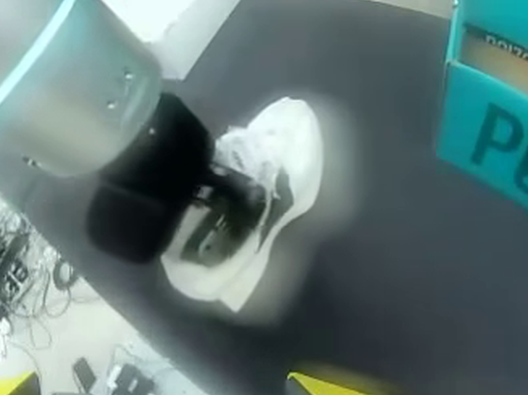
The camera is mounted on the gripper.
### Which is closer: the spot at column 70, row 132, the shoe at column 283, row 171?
spot at column 70, row 132

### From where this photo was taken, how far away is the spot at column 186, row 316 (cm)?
40.2

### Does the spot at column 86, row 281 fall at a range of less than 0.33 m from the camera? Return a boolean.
false

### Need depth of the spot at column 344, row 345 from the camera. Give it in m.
0.341

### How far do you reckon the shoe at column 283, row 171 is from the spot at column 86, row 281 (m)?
0.350

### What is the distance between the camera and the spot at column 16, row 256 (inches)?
62.7

